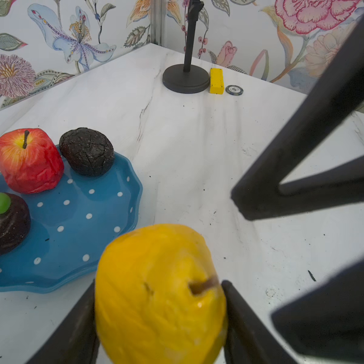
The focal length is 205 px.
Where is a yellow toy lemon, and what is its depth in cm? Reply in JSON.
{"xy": [158, 292], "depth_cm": 6.5}
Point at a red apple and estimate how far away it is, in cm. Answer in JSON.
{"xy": [28, 161], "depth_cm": 22.2}
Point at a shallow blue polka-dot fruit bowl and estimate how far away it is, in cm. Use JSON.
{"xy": [75, 221], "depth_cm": 24.4}
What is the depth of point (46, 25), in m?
0.434
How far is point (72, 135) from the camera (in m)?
0.258
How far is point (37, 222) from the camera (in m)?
0.241
